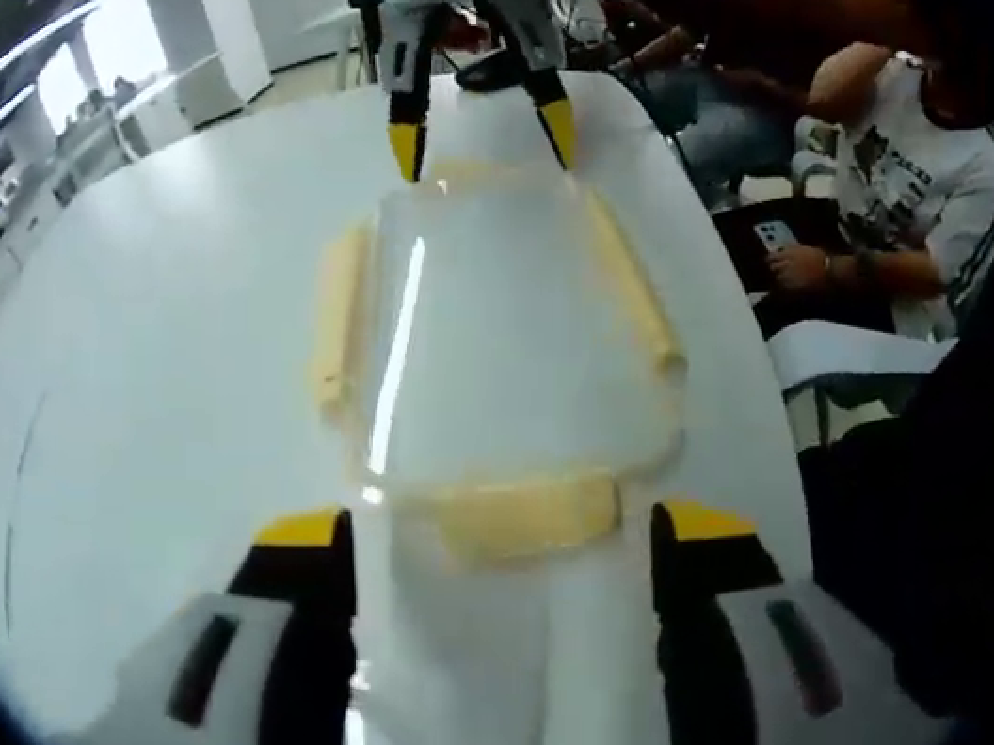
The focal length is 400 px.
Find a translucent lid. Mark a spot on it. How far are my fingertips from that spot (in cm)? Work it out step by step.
Where the fingertips would meet: pixel (491, 481), depth ≈ 12.4 cm
Translucent lid: pixel (505, 375), depth ≈ 17.6 cm
Forward = object depth - fingertip depth = 17.6 - 12.4 = 5.2 cm
Right of the fingertips ≈ 0.5 cm
Down from the fingertips ≈ -3.0 cm
Distance = √(forward² + right² + down²) = √(5.2² + 0.5² + (-3.0)²) = 6.0 cm
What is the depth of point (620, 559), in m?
0.125
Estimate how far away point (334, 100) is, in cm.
41.9
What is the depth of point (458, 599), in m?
0.120
